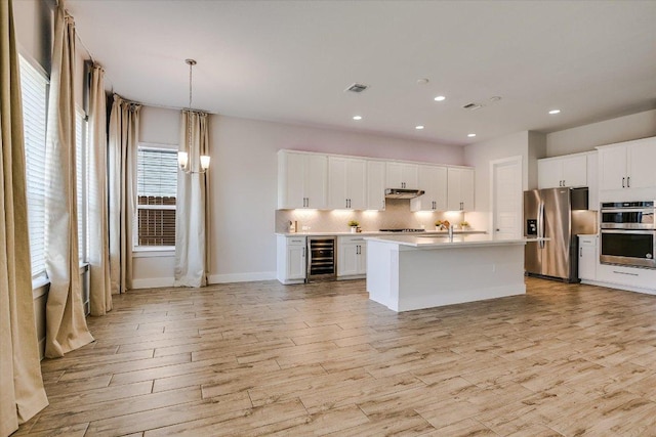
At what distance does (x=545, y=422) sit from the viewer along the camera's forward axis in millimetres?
2057

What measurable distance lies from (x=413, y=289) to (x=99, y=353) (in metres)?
3.55

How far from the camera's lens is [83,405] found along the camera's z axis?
221cm

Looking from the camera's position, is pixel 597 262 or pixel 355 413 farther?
pixel 597 262

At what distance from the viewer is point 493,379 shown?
2596 mm

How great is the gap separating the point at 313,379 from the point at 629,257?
5963 millimetres

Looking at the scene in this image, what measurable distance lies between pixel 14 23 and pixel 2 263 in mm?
1723

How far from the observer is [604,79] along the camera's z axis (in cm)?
446

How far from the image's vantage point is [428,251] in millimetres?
4613

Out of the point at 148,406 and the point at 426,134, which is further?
the point at 426,134

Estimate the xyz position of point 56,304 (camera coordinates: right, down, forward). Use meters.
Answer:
(-2.38, 0.76, 2.96)

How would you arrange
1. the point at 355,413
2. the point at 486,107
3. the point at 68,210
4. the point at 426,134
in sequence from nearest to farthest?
the point at 355,413
the point at 68,210
the point at 486,107
the point at 426,134

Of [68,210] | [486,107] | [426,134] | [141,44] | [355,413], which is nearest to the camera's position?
[355,413]

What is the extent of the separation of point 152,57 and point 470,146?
7.26m

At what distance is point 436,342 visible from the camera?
335 centimetres

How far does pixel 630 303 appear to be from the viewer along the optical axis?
486cm

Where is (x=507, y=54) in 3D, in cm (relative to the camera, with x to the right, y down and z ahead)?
(203, -185, 380)

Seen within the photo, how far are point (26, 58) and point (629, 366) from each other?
550cm

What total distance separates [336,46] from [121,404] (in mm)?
3715

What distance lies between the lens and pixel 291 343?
3332 millimetres

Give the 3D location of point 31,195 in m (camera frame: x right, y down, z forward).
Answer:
(-2.55, -0.19, 2.90)

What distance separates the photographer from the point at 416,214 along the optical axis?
819 centimetres

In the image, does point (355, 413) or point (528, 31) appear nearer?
point (355, 413)
